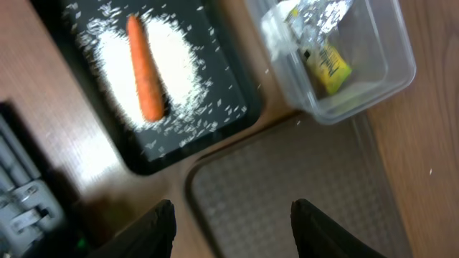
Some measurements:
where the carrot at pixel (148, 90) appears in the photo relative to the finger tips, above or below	above
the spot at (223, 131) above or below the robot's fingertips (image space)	above
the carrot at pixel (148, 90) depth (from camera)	11 inches
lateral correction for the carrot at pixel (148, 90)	left
